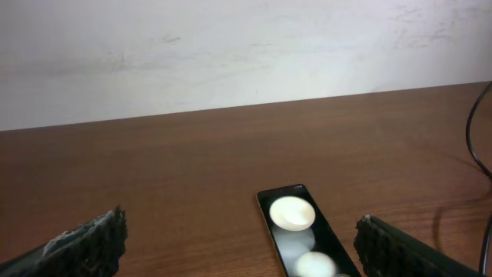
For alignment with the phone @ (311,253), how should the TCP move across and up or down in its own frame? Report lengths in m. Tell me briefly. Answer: You'd move 0.070m right and 0.153m down.
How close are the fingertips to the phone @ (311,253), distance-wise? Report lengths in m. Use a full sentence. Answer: Measured at the fingertips, my distance to the phone is 0.202m.
